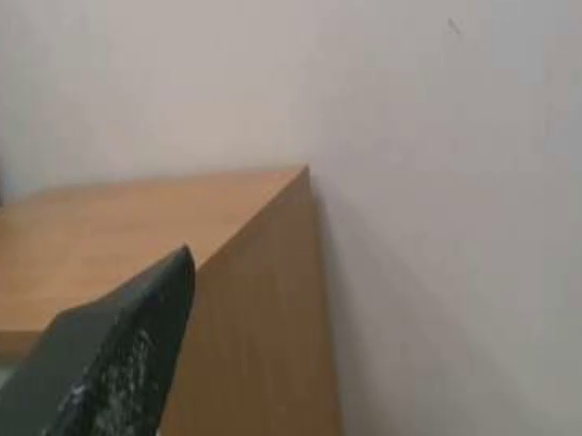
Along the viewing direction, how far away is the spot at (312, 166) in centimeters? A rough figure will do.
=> 64 centimeters
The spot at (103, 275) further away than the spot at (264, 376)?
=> no
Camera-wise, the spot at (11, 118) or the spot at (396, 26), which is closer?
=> the spot at (396, 26)
